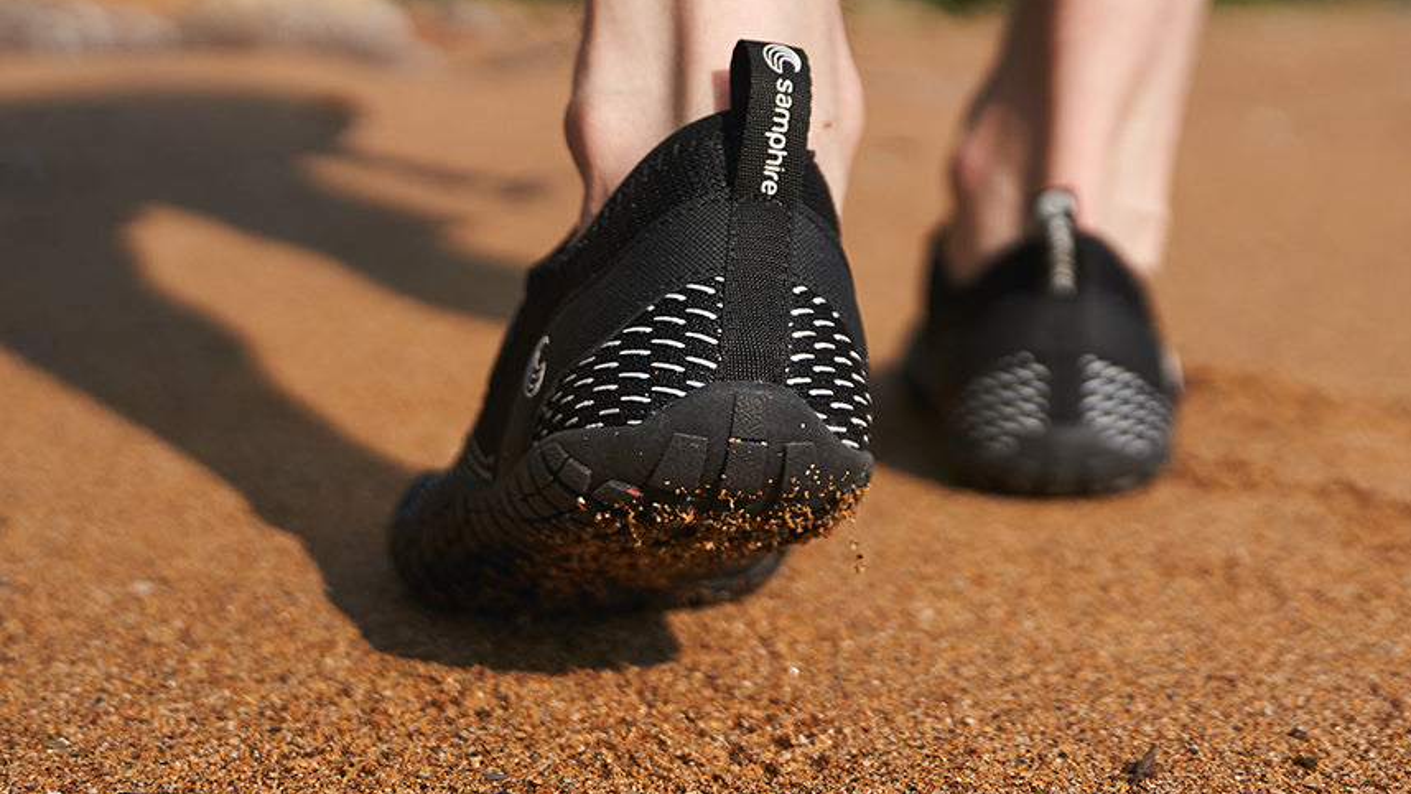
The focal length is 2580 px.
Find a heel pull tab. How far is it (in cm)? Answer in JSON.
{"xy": [763, 208], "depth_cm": 65.8}
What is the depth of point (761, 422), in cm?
62.5
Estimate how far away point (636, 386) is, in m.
0.638
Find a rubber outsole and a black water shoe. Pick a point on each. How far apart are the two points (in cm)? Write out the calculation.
Rubber outsole: pixel (633, 508), depth ≈ 62.7 cm
Black water shoe: pixel (662, 386), depth ≈ 63.5 cm
Difference across the image ≈ 2.9 cm
Depth difference = 63.5 - 62.7 = 0.8 cm
Straight-line distance = √(difference across the image² + depth difference²) = √(2.9² + 0.8²) = 3.0 cm
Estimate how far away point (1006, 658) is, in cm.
74.3
